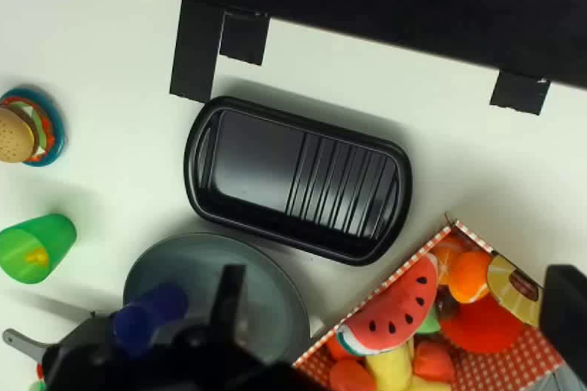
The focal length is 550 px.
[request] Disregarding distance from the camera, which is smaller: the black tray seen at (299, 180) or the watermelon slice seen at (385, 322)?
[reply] The watermelon slice.
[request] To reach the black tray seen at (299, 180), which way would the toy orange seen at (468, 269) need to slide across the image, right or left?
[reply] Left.
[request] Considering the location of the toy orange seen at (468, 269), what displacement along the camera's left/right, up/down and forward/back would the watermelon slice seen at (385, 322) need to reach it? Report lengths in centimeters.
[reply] 8.4 centimetres to the right, 4.8 centimetres up, 1.5 centimetres forward.
